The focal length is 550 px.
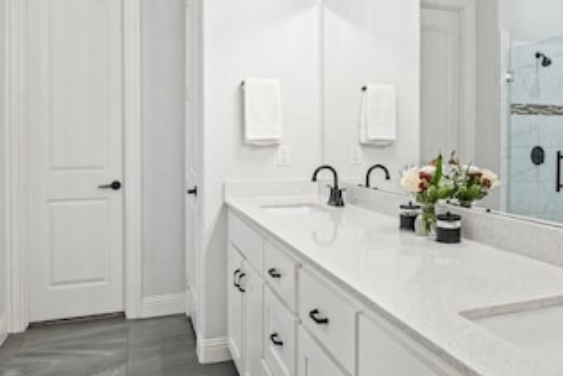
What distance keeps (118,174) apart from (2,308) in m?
1.01

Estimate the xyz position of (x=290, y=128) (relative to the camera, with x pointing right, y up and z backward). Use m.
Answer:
(0.06, 0.35, -3.13)

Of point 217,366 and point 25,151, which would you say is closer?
point 217,366

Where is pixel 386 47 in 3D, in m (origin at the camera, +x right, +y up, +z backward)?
(0.48, 0.63, -2.39)

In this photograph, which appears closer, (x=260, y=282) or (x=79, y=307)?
(x=260, y=282)

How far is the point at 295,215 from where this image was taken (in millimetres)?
2413

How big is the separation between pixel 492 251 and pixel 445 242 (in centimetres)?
18

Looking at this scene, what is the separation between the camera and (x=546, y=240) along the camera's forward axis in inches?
54.9

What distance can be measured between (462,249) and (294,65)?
181cm

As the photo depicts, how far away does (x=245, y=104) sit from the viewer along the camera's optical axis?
2986mm

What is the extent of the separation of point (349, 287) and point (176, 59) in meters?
2.98

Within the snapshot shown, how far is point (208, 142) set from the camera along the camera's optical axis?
301cm

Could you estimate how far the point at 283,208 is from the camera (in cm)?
273

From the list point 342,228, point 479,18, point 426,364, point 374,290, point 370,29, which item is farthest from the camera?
point 370,29

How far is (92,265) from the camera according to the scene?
3910mm

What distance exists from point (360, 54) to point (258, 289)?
1.23m

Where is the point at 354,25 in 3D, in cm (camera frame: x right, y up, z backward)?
(37, 82, -269)

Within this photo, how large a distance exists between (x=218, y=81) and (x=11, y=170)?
150 centimetres

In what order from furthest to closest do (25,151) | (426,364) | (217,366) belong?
(25,151) → (217,366) → (426,364)

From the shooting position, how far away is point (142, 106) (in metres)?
3.85

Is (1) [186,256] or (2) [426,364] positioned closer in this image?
(2) [426,364]

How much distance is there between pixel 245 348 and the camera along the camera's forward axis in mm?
2492

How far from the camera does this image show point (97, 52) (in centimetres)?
378
